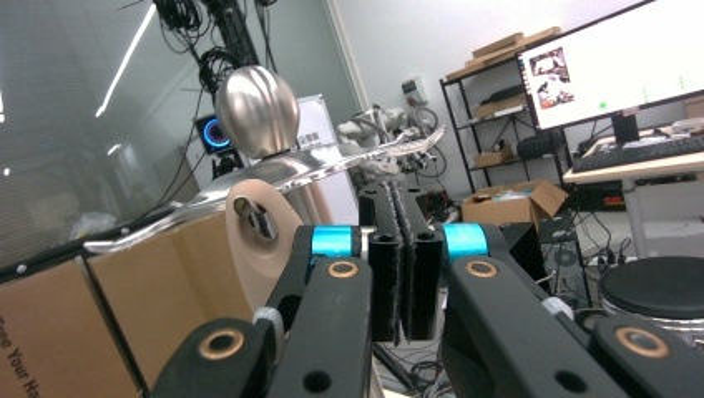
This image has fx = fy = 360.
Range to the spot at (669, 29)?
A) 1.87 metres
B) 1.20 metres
B
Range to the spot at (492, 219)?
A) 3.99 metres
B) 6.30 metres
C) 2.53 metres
C
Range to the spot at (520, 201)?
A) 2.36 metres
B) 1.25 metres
A
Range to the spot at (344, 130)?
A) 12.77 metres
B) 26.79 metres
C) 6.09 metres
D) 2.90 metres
D
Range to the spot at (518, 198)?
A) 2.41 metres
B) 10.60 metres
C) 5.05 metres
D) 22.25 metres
A
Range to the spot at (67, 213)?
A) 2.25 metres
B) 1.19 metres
A
